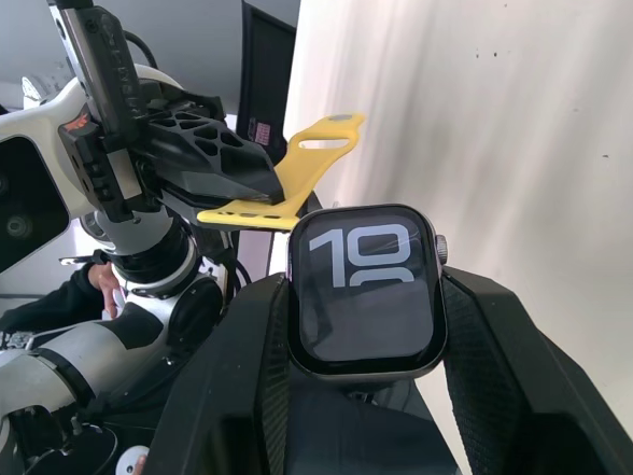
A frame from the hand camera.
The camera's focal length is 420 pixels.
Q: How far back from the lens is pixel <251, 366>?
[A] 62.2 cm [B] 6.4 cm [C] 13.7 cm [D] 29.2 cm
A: [B]
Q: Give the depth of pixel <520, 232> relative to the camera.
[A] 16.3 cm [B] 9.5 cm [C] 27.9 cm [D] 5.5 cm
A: [A]
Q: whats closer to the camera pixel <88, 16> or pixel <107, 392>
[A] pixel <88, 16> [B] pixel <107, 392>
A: [A]
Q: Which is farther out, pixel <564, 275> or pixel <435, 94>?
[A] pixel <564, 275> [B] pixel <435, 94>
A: [B]
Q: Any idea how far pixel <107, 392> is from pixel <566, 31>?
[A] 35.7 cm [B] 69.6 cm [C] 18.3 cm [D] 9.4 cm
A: [A]
